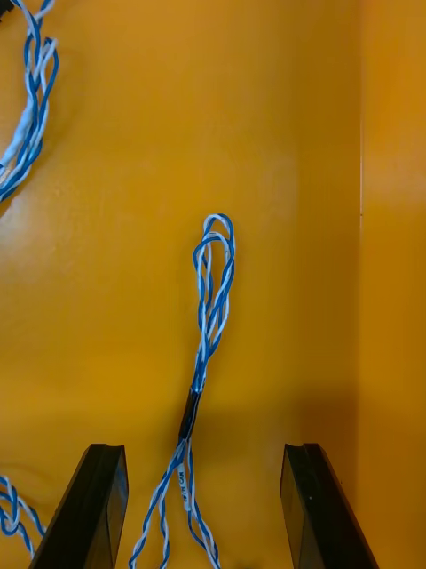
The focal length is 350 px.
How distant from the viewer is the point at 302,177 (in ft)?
0.388

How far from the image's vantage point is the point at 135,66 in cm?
11.0

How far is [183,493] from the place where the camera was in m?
0.131

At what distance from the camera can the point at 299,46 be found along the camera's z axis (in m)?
0.112

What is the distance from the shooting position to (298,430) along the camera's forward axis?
5.19 inches

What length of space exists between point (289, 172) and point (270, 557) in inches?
5.89

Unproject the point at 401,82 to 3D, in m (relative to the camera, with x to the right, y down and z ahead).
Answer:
(0.058, -0.060, 0.103)

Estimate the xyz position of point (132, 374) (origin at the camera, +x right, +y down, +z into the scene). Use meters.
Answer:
(-0.026, 0.032, 0.124)

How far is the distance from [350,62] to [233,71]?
3.9cm

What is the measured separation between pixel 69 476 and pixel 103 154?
0.381 feet

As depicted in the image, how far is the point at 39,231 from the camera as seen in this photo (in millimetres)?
115

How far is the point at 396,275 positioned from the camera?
111mm

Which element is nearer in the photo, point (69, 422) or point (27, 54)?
point (27, 54)

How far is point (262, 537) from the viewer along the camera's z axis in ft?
0.452

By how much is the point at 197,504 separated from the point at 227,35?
0.166m
